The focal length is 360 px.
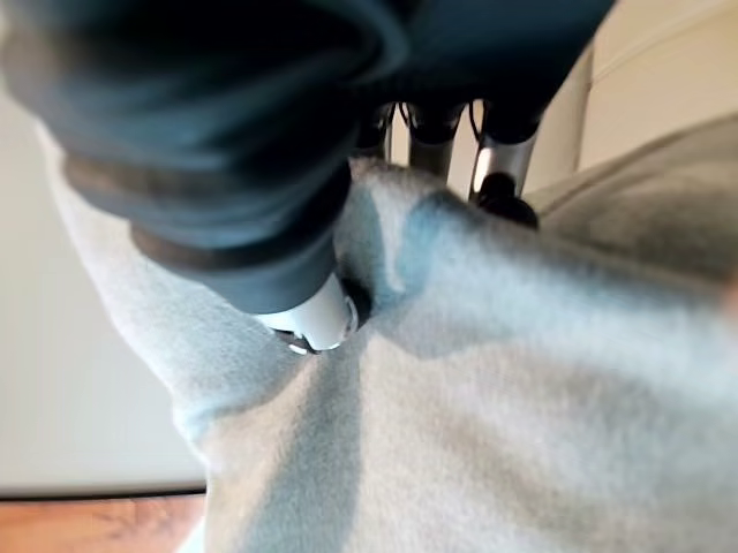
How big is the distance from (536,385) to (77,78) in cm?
11.1

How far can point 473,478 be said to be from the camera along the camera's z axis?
0.103 metres

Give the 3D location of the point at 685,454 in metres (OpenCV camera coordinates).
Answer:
(0.079, 0.038, 0.086)

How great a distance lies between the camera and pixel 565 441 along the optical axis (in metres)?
0.094

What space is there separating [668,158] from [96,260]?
19.9 centimetres

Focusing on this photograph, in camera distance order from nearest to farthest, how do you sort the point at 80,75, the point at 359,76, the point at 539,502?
the point at 80,75
the point at 359,76
the point at 539,502

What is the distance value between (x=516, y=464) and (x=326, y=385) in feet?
0.201

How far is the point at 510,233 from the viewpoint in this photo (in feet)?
0.330

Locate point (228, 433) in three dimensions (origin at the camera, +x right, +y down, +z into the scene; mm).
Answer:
(-44, 50, 130)

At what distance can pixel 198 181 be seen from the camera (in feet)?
0.171

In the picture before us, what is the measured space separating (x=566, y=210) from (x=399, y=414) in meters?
0.093

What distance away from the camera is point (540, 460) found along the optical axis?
3.79 inches

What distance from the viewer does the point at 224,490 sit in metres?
0.127

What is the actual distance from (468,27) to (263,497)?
0.135 metres

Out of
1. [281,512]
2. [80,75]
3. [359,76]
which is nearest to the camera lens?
[80,75]

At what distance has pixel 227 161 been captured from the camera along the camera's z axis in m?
0.051

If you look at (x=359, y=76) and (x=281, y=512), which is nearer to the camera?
(x=359, y=76)

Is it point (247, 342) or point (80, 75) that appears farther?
point (247, 342)

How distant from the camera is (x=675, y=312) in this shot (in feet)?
0.290

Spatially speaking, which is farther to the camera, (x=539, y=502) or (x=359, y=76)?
(x=539, y=502)

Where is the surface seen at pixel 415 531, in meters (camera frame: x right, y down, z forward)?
(0.018, 0.070, 0.107)

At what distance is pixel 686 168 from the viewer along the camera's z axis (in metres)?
0.121
